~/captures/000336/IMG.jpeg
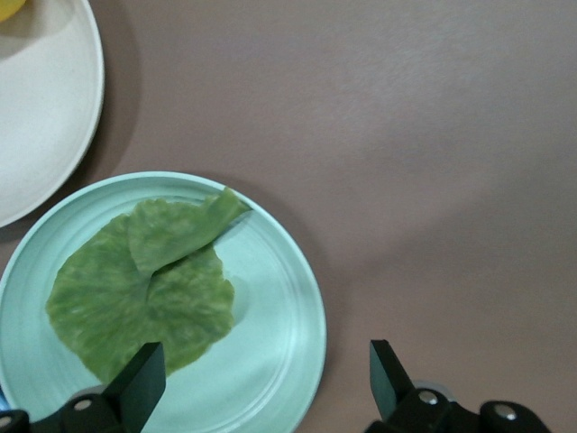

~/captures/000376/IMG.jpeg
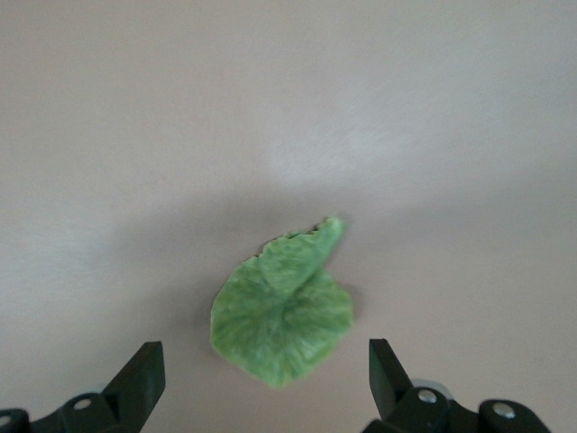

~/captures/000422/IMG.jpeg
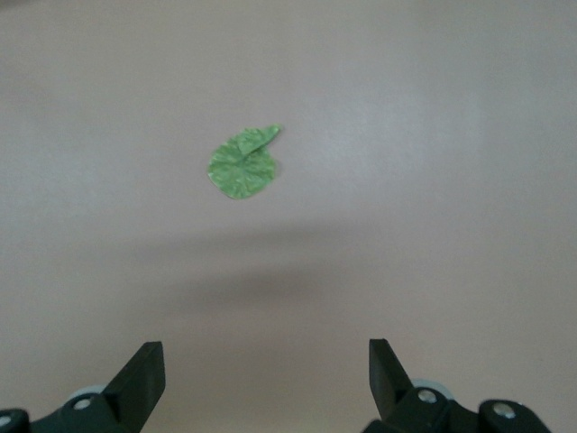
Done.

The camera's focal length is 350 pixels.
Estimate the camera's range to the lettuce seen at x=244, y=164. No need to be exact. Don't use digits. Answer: sixty centimetres
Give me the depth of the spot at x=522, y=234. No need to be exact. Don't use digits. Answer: fifty-eight centimetres
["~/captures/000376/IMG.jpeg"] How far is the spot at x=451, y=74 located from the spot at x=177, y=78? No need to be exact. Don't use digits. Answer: twenty-two centimetres
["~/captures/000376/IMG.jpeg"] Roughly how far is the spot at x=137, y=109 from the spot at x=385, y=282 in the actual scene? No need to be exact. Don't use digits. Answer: twenty-five centimetres
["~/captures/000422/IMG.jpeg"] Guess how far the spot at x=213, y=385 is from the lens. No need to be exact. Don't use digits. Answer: sixty-five centimetres
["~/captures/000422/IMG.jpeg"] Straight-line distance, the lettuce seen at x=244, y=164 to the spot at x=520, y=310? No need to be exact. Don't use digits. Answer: fifty-four centimetres
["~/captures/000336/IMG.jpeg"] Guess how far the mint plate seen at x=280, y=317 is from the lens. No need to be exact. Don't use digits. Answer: twenty-two centimetres
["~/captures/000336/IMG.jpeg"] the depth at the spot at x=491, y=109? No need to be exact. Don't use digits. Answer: twenty-three centimetres
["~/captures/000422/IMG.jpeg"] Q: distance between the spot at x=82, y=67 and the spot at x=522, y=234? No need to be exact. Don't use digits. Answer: eighty-one centimetres
